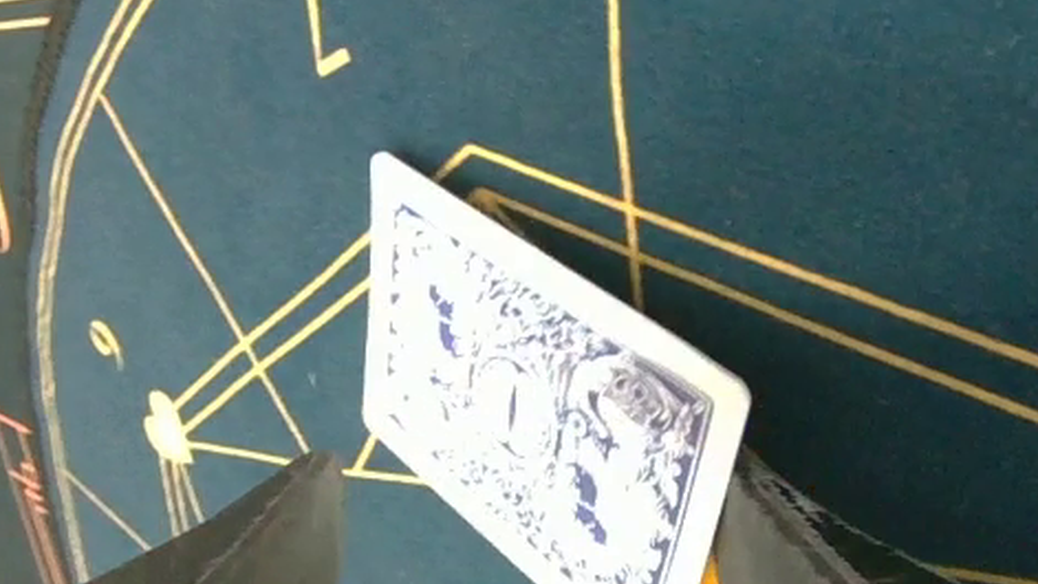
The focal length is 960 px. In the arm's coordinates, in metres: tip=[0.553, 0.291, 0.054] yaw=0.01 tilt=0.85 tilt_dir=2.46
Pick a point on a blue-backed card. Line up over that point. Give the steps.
Blue-backed card: pixel (545, 404)
Spot straight below the gripper: (590, 488)
Offset right in the image ≈ -0.010 m
Offset up in the image ≈ 0.012 m
Image right, in the arm's axes = (cos(yaw), sin(yaw)) = (cos(0.01), sin(0.01)) = (1.000, 0.010)
Image up, in the arm's axes = (-sin(yaw), cos(yaw)) = (-0.010, 1.000)
Move = offset right × image right + offset up × image up = -0.010 × (1.000, 0.010) + 0.012 × (-0.010, 1.000) = (-0.010, 0.012) m
Goal = tip + move = (0.553, 0.291) + (-0.010, 0.012) = (0.543, 0.303) m
Length of the move = √((-0.010)² + 0.012²) = 0.016 m
Lined up already (within 0.02 m)? 0.016 < 0.02, so yes
